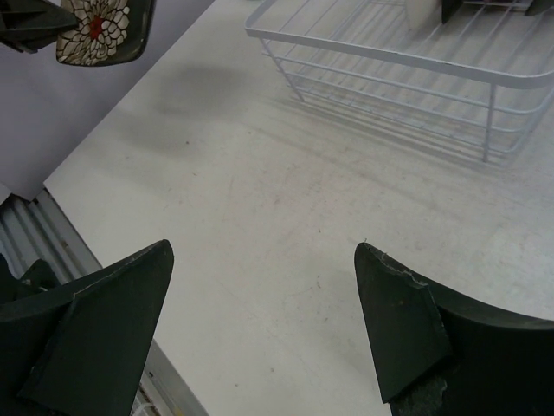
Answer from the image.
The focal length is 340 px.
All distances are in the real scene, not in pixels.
The straight-line distance between the point at <267, 109> and the point at <453, 113> is 23.6 centimeters.
Of the point at <453, 113> and the point at <395, 263>, the one in front from the camera's view is the point at <395, 263>.
The distance from the camera to the point at <267, 109> is 47.3 centimeters.
The distance between the camera and the point at <350, 64> comes out to 44.6 centimeters.
In this image, the point at <218, 42> is behind the point at <282, 165> by roughly 19.6 centimeters.
The distance separating the point at <350, 64> and the point at <395, 263> is roughly 39.6 centimeters.
The point at <321, 176> is at a depth of 38.3 centimeters.
